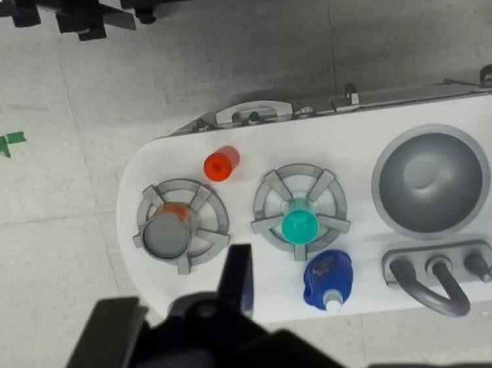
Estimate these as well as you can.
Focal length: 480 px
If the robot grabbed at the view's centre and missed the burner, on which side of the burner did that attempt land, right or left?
left

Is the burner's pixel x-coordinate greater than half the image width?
yes

